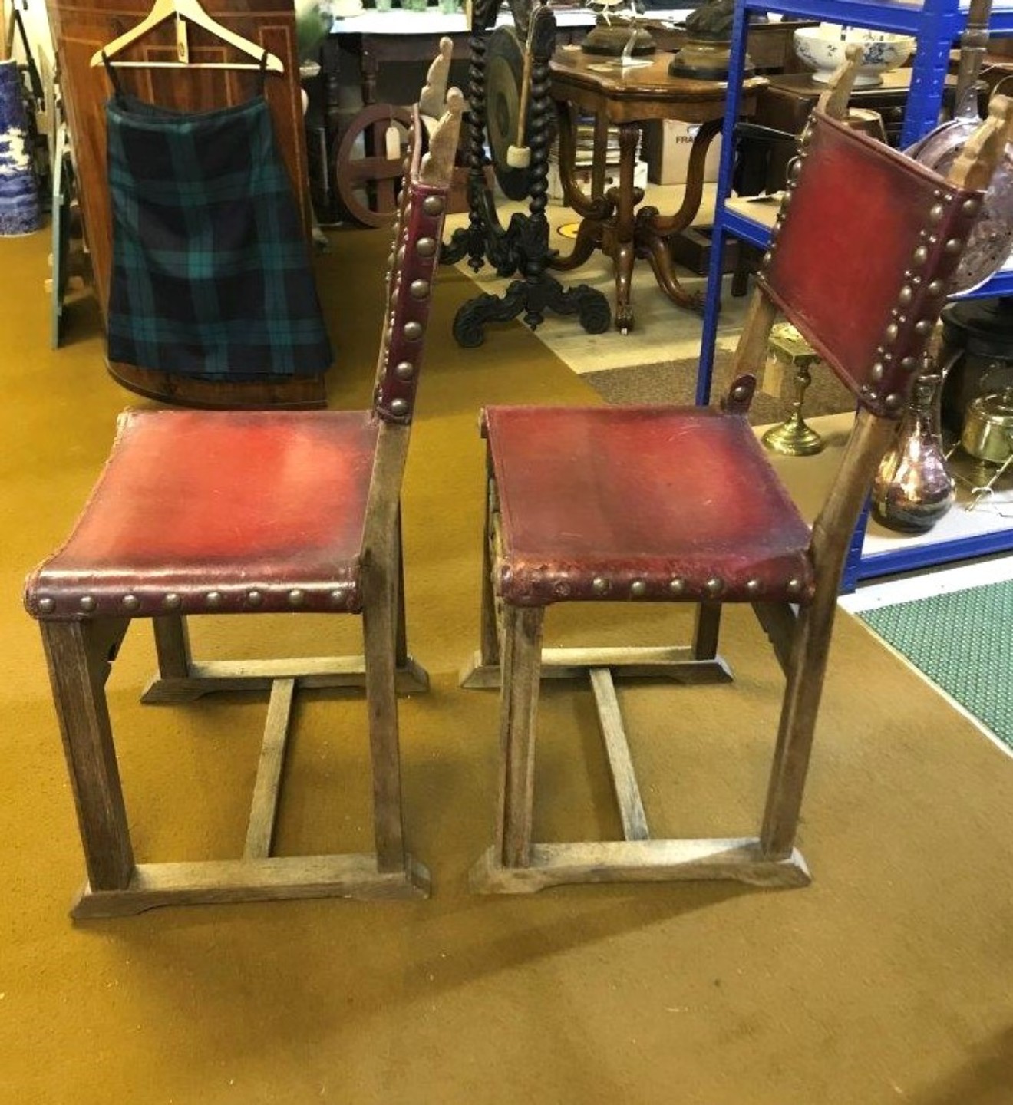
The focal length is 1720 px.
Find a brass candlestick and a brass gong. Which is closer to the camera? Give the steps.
Brass candlestick: at (794, 422), depth ≈ 298.4 cm
Brass gong: at (505, 108), depth ≈ 352.5 cm
Compare the depths: 298.4 < 352.5
Closer: brass candlestick
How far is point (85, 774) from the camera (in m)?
2.096
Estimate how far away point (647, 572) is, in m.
2.020
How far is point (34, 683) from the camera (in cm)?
248.1
